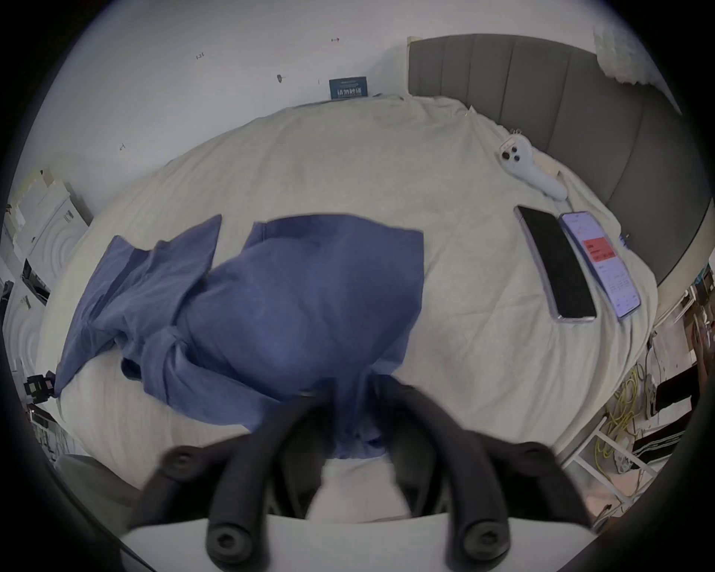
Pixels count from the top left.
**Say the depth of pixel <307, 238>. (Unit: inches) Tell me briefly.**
Seen from the camera, pixel <307, 238> lies at a depth of 7.5 in.

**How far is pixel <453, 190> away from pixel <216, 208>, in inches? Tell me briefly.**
distance from pixel <453, 190> to pixel <216, 208> is roughly 12.4 in

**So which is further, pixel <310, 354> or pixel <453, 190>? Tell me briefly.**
Comparing pixel <310, 354> with pixel <453, 190>, the object at greater depth is pixel <453, 190>.

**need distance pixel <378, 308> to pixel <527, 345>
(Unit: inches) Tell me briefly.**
The vector from pixel <378, 308> to pixel <527, 345> has a length of 4.8 in.

